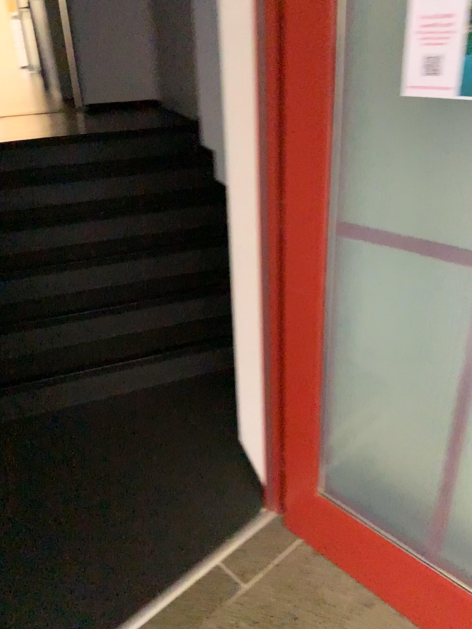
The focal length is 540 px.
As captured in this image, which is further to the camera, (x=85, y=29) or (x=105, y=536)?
(x=85, y=29)

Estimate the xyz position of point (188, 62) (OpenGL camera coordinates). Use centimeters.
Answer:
(-33, 176, -373)

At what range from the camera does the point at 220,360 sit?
2.70m

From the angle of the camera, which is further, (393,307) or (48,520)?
(48,520)

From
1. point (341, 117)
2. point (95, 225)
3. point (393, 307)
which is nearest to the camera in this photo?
point (341, 117)

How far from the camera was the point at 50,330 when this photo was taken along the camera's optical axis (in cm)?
267

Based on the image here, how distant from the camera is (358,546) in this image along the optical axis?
162cm

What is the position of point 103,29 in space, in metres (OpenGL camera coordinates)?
(-1.04, 2.24, -4.18)

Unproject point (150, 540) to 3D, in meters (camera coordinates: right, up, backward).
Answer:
(-0.29, -0.77, -1.84)

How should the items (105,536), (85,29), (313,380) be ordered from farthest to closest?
1. (85,29)
2. (105,536)
3. (313,380)

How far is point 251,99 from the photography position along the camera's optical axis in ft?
4.77

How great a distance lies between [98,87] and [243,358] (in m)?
3.26

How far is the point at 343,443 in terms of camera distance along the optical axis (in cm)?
160

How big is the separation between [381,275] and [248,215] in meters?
0.50

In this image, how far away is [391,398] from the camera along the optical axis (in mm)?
1405

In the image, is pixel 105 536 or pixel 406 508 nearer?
pixel 406 508

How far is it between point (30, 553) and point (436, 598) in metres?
1.29

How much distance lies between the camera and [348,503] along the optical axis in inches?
65.3

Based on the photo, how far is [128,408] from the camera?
250cm

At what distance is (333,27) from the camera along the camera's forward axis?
3.55 ft

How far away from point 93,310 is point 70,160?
1.10 meters

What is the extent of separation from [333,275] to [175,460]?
1.13 m

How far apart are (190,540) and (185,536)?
0.09ft
